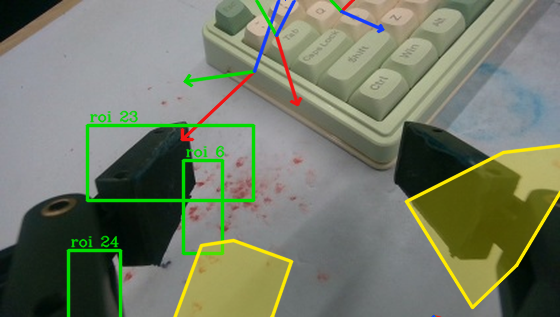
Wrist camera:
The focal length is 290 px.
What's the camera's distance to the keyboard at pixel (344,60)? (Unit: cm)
13.7 cm

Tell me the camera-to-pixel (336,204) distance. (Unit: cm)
13.4 cm

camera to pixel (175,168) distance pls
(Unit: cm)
9.0 cm

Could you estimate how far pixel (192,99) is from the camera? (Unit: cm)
19.4 cm

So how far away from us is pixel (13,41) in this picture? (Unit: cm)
33.6 cm

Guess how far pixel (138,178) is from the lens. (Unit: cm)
7.0 cm

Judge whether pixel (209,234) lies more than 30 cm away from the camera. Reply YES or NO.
NO

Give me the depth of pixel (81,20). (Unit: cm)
29.6 cm

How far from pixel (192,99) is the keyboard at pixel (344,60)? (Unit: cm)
10.7 cm

